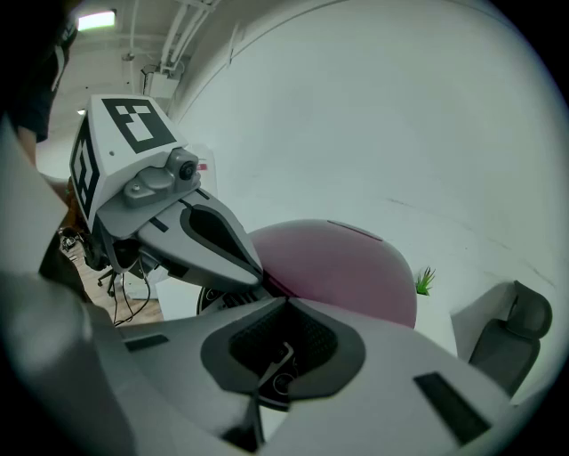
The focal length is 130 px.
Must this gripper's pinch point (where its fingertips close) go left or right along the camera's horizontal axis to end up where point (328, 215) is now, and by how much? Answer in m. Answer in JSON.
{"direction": "right", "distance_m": 0.180}

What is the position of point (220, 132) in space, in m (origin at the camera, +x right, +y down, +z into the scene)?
(-0.554, -0.825, 0.915)

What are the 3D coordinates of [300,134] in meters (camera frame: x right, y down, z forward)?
(0.062, -0.416, 0.512)

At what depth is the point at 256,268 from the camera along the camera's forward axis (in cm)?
11.8

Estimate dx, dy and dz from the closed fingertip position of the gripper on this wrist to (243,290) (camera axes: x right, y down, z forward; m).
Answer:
(-0.031, 0.000, 0.003)

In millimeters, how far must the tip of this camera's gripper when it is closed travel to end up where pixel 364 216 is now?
450

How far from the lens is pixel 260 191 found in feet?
2.485

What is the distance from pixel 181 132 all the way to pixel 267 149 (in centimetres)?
259.3

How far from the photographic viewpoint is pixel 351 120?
1.217ft

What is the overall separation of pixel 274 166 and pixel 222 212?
60.2cm

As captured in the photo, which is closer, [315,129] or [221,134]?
[315,129]

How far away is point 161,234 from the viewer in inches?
2.79

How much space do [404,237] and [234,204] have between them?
3.387 feet

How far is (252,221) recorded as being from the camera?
87.8 cm

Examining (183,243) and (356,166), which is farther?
(356,166)

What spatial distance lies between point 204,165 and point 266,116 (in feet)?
2.435

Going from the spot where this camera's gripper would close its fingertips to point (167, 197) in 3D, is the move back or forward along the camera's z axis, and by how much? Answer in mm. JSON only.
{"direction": "back", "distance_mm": 21}

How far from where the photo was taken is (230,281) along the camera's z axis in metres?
0.097

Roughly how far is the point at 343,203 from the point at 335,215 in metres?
0.059

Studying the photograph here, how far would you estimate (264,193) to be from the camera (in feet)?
2.421

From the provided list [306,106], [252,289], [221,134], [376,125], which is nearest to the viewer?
[252,289]

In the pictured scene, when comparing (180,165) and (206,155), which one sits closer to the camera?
(180,165)

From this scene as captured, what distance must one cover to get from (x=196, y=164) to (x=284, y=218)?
0.586m

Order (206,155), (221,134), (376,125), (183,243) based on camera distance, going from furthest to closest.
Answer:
(206,155) → (221,134) → (376,125) → (183,243)

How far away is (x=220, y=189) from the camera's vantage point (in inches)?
42.68

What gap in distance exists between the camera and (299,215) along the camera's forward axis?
0.620m

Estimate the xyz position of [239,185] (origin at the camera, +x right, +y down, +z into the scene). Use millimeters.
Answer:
(-321, -309, 879)
